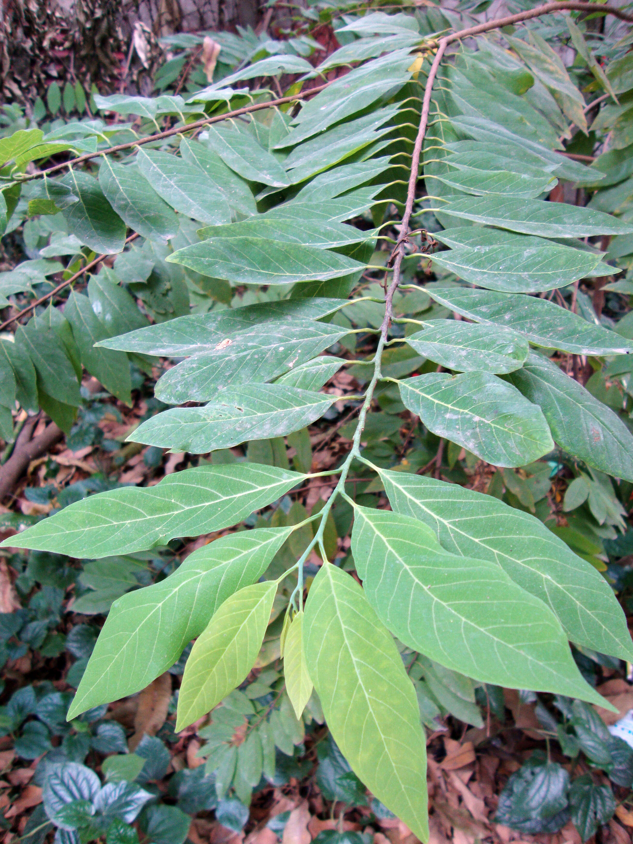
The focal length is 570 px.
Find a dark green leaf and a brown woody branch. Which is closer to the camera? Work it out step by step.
Dark green leaf: at (479, 416), depth ≈ 31.8 cm
Brown woody branch: at (178, 130), depth ≈ 56.5 cm
Depths: 31.8 < 56.5
Closer to the camera: dark green leaf
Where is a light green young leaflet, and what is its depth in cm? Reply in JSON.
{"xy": [460, 608], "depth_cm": 25.4}
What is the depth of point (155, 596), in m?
0.291
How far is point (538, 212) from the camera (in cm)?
42.5
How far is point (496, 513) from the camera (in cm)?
29.7
